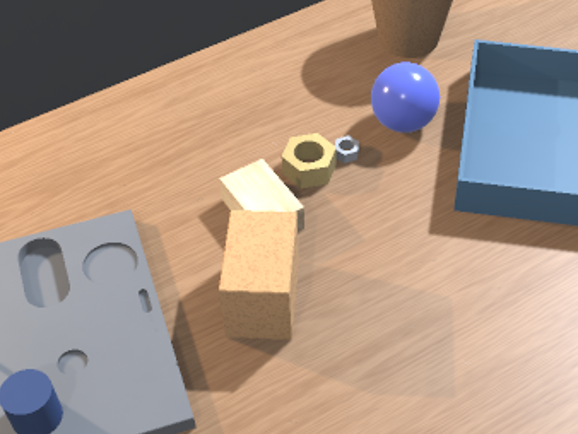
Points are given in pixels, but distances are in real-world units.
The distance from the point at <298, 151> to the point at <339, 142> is 4 cm.
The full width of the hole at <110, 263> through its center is 4 cm.
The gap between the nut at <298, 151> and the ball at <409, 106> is 5 cm.
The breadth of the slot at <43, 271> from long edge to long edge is 3 cm.
